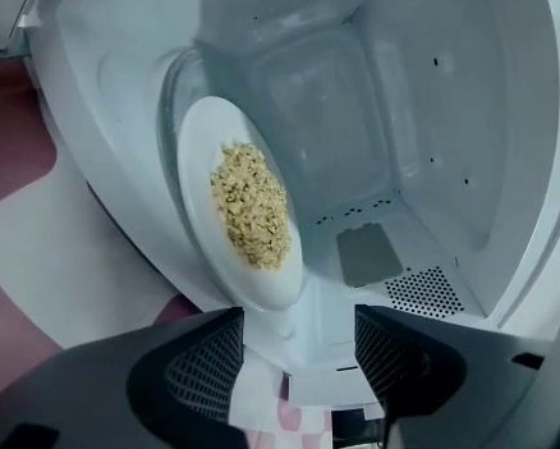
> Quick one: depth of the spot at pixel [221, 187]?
9.7 centimetres
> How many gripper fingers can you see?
Two gripper fingers are visible.
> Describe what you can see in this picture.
A white plate of small, pale, crumbly pieces sits inside an open white microwave, with dark gripper fingers in front and a pink and white patterned surface outside.
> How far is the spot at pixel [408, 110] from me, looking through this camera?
19.0 centimetres
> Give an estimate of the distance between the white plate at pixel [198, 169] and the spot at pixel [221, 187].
1.6 centimetres
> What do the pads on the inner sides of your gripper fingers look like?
They are black with a ridged, grid-like texture.
